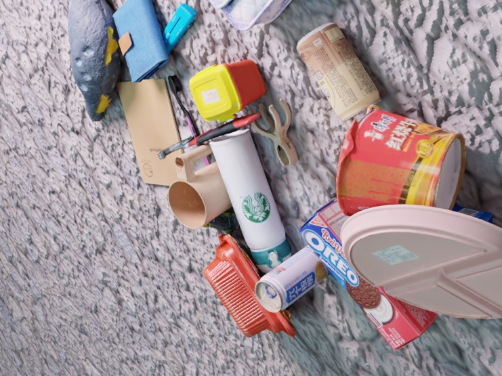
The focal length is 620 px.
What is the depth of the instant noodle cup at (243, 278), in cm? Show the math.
Endpoints: (219, 234), (292, 337)
True span ≈ 20.4 cm
Span in the image = √((292 − 219)² + (337 − 234)²) = 126 px
Distance from the camera = focal length × true span ÷ span in the image = 620 × 20.4 ÷ 126 = 100.4 cm
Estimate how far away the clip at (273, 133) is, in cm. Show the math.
Endpoints: (280, 99), (290, 165)
True span ≈ 9.6 cm
Span in the image = √((290 − 280)² + (165 − 99)²) = 67 px
Distance from the camera = focal length × true span ÷ span in the image = 620 × 9.6 ÷ 67 = 88.8 cm
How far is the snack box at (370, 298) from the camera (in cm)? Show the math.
Endpoints: (312, 215), (419, 336)
True span ≈ 22.3 cm
Span in the image = √((419 − 312)² + (336 − 215)²) = 162 px
Distance from the camera = focal length × true span ÷ span in the image = 620 × 22.3 ÷ 162 = 85.3 cm
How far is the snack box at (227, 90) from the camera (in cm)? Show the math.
Endpoints: (195, 103), (261, 75)
True span ≈ 10.6 cm
Span in the image = √((261 − 195)² + (103 − 75)²) = 72 px
Distance from the camera = focal length × true span ÷ span in the image = 620 × 10.6 ÷ 72 = 91.3 cm
